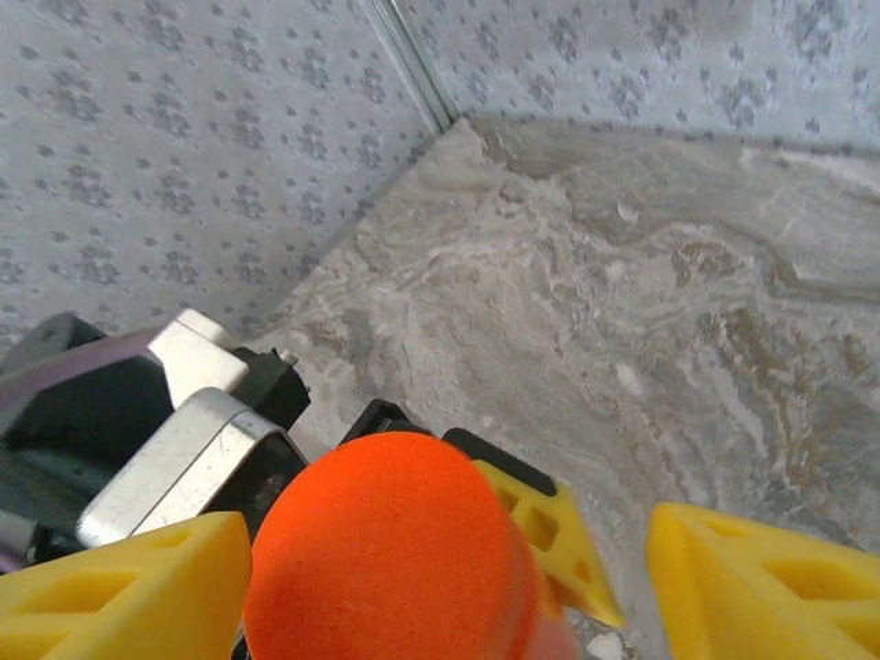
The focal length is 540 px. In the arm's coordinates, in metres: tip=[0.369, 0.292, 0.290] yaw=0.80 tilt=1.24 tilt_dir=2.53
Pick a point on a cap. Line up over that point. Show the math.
Cap: at (378, 528)
Where the gripper would land: (447, 533)
Error right in the image ≈ -0.010 m
Error up in the image ≈ 0.000 m
Image right, in the arm's axes = (cos(yaw), sin(yaw)) = (cos(0.80), sin(0.80)) = (0.697, 0.717)
Image up, in the arm's axes = (-sin(yaw), cos(yaw)) = (-0.717, 0.697)
Move = error right × image right + error up × image up = -0.010 × (0.697, 0.717) + 0.000 × (-0.717, 0.697) = (-0.007, -0.007) m
Target = tip + move = (0.369, 0.292) + (-0.007, -0.007) = (0.362, 0.285) m
Distance to move = √((-0.007)² + (-0.007)²) = 0.010 m
Lined up before moving (within 0.02 m)? 0.010 < 0.02, so yes
